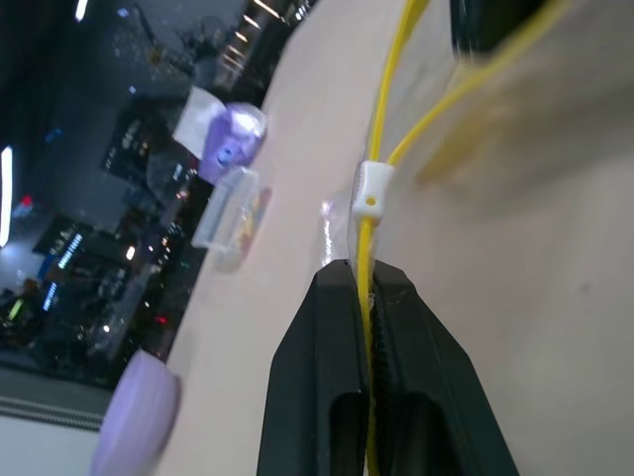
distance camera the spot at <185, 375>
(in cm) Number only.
43.5
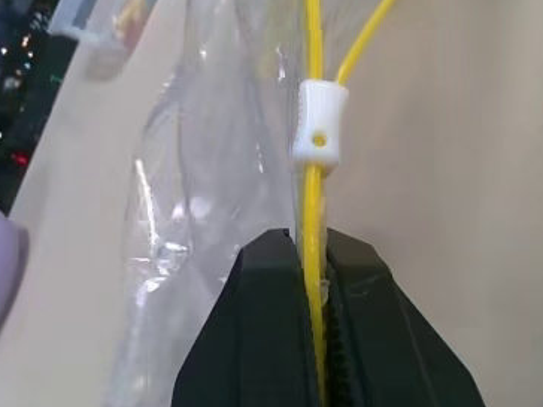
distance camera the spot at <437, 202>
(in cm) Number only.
13.2
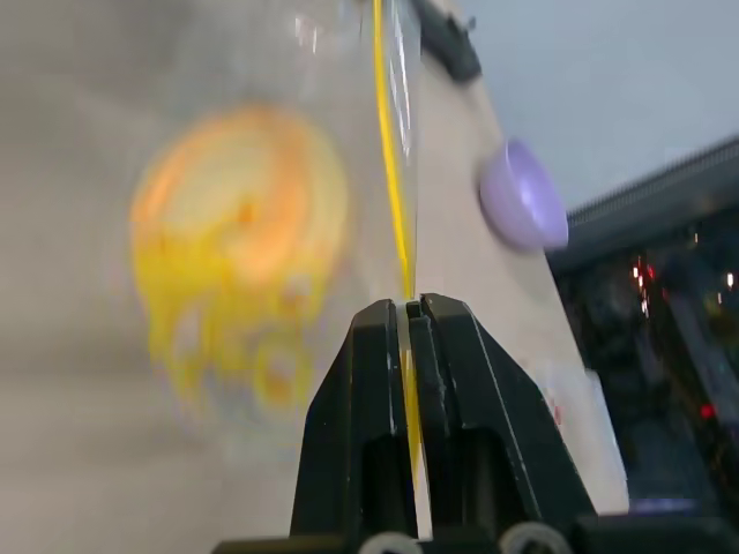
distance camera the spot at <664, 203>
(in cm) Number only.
66.7
